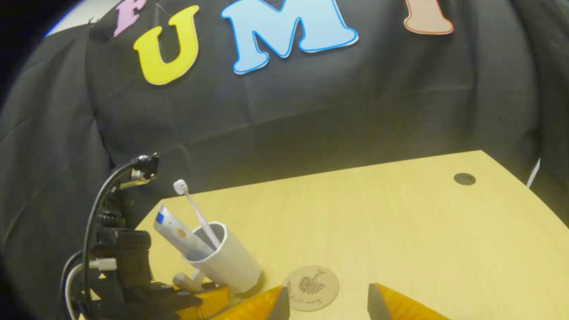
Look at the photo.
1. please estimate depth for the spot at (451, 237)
~0.265 meters
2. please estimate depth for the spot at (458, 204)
~0.321 meters
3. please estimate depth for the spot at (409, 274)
~0.239 meters
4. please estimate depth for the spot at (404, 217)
~0.348 meters
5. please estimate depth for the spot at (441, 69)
~0.431 meters
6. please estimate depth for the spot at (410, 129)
~0.526 meters
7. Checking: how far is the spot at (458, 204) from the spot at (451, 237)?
~0.096 meters
